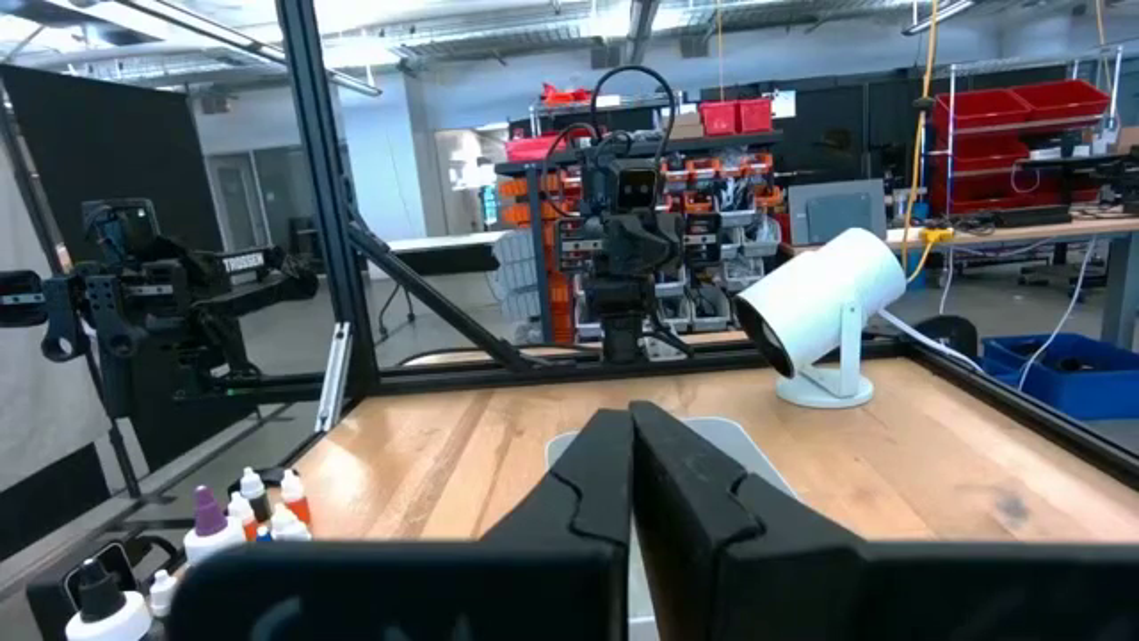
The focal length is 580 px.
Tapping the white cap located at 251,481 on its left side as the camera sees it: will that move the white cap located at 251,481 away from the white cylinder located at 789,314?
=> No.
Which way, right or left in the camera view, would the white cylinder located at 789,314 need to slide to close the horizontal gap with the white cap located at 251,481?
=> Left.
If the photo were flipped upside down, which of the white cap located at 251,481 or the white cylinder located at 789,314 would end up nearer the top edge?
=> The white cap.
